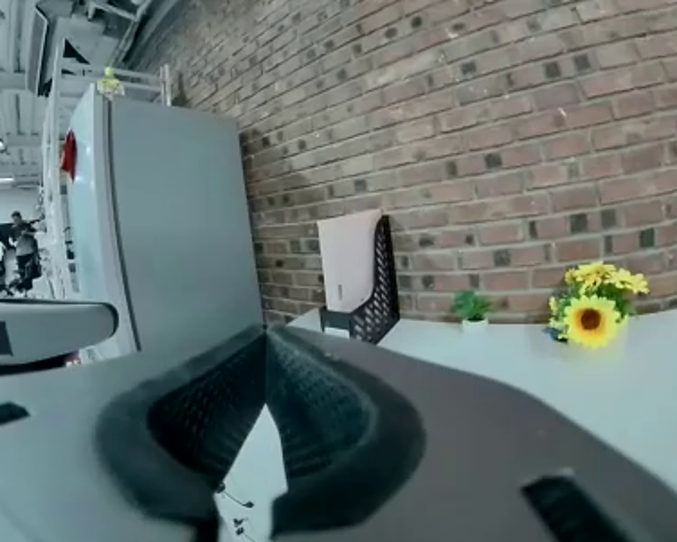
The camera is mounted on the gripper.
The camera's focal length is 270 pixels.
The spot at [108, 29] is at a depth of 90 cm.
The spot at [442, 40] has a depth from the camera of 55 cm.
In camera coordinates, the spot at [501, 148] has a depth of 59 cm.
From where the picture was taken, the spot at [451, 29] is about 53 cm away.
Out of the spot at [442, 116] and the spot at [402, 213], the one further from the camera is the spot at [402, 213].
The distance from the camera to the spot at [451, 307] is 77 cm.
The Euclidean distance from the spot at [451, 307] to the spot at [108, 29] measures 243 cm.
